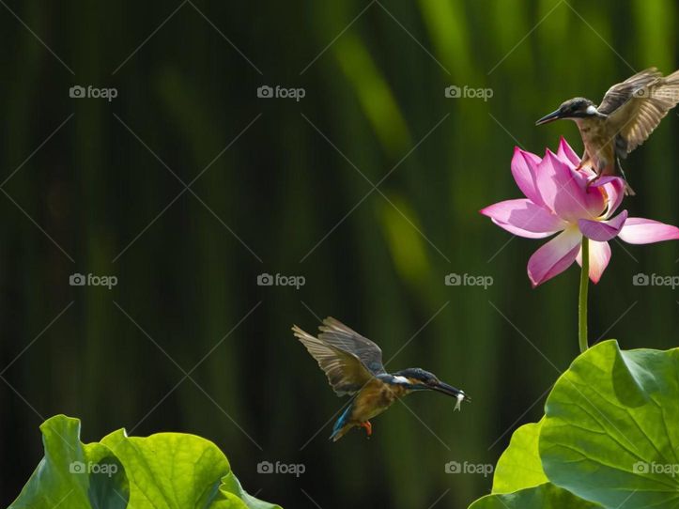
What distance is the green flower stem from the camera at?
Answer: 1.71 metres
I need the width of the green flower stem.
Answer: 0.01 metres
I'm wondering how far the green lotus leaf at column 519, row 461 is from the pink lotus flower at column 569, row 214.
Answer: 0.34 metres
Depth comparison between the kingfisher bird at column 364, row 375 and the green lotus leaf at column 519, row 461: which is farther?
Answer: the green lotus leaf
